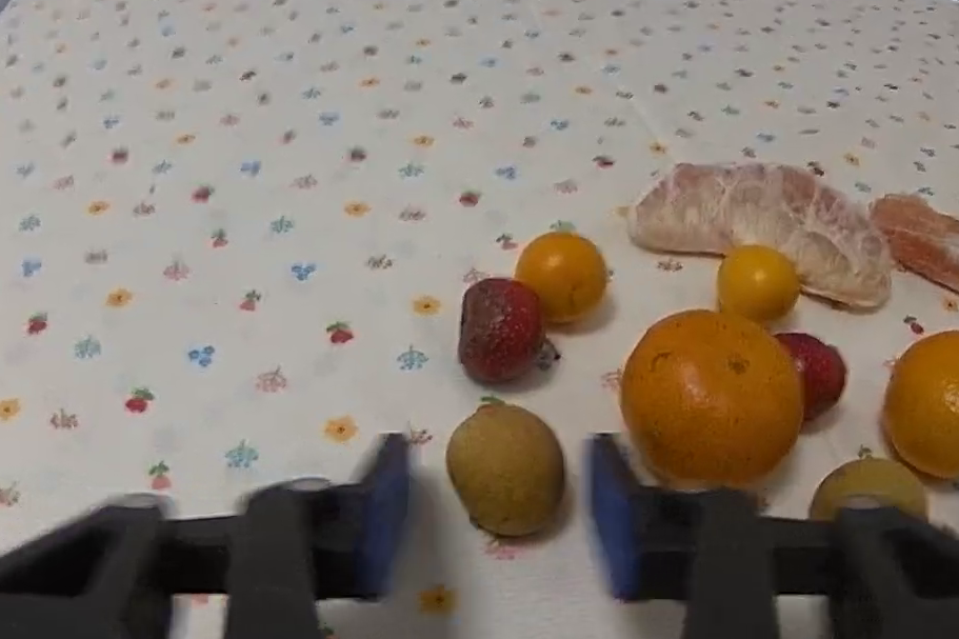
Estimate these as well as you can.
If this photo were mirrored by mistake, on which side of the dark red fruit near x=502, y=335 would the larger orange near x=713, y=397 appear, right or left?
Left.
If the dark red fruit near x=502, y=335 slid steadily leftward across the picture while the larger orange near x=713, y=397 stayed put, would their side-to-side gap shrink at first?
No.
